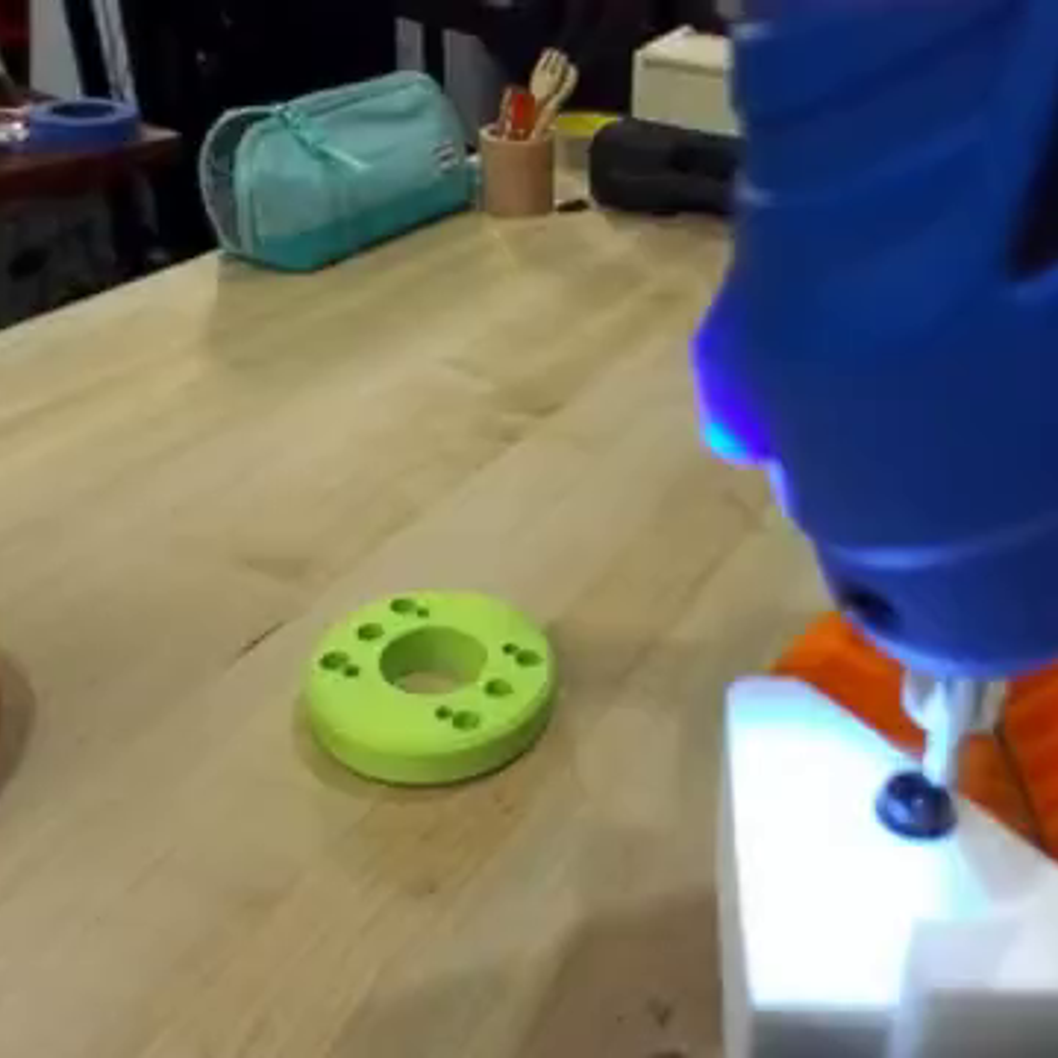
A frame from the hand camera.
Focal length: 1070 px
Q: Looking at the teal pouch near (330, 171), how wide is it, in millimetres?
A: About 109 mm, judging by the image.
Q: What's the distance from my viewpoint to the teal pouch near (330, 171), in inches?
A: Around 28.3 in.
